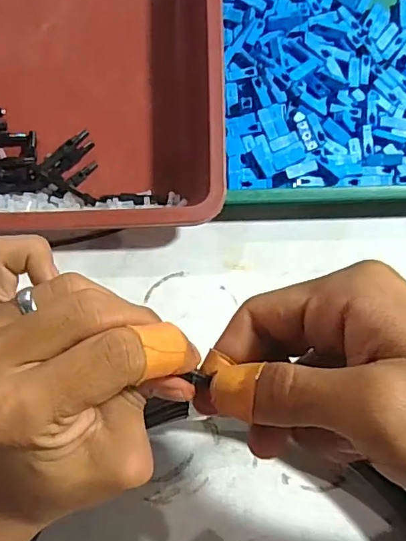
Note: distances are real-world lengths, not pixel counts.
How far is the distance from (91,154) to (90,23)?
0.376 feet

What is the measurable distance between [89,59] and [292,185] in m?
0.194

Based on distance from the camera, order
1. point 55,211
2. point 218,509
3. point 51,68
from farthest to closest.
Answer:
1. point 51,68
2. point 55,211
3. point 218,509

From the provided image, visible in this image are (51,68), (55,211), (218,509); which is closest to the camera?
(218,509)

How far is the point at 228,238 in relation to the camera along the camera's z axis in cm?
39.9

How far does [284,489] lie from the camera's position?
1.012ft

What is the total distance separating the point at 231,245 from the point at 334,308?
0.711 feet

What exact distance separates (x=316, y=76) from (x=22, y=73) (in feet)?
0.774

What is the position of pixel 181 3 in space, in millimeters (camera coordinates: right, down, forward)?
(-22, -213, 425)

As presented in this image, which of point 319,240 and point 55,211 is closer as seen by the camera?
point 55,211

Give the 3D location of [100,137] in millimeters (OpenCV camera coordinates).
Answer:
(-85, -105, 403)

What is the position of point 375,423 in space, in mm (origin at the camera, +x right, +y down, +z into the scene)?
(48, 45, 154)

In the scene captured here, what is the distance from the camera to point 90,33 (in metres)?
0.421

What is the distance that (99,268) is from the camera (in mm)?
369

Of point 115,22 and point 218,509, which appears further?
point 115,22

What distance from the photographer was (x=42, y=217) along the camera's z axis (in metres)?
0.367

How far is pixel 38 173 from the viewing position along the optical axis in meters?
0.385

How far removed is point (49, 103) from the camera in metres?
0.404

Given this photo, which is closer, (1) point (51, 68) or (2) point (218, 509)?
(2) point (218, 509)

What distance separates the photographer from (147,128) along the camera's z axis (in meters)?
0.414

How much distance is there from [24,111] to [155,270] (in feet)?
0.556

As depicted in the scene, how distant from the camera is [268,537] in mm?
292

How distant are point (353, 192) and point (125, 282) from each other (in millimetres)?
185
